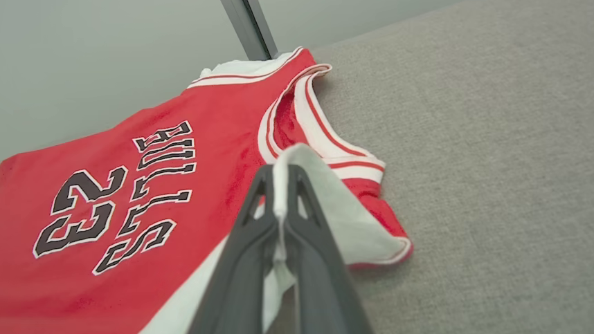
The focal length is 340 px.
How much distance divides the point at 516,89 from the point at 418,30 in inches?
5.55

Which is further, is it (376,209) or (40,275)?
(40,275)

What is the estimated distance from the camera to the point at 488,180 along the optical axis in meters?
0.197

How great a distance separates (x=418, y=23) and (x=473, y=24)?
0.194 ft

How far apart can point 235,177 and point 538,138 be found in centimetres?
20.0

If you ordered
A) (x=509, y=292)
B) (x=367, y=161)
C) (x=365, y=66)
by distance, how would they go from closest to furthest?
(x=509, y=292)
(x=367, y=161)
(x=365, y=66)

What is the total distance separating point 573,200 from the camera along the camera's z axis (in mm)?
176

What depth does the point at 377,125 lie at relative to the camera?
25.4 cm

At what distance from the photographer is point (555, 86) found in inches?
9.11

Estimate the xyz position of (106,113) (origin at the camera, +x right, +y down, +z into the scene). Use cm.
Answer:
(-45.0, -12.8, 77.7)

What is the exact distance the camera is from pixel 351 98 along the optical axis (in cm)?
28.9

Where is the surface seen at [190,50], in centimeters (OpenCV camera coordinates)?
(-21.6, -23.8, 67.1)

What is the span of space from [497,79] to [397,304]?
0.605 ft

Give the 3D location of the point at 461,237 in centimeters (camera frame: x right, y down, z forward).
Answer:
(8.6, 3.7, 18.0)

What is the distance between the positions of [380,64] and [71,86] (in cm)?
71.6

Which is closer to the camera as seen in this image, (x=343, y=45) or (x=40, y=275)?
(x=40, y=275)

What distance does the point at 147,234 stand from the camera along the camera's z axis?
24.2 cm

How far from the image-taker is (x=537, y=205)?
18.0 centimetres

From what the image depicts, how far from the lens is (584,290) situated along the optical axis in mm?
150

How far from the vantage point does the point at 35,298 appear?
235 mm

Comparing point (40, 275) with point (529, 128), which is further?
point (40, 275)

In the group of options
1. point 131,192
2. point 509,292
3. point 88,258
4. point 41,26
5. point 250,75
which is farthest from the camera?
point 41,26

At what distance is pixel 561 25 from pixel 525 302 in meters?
0.248
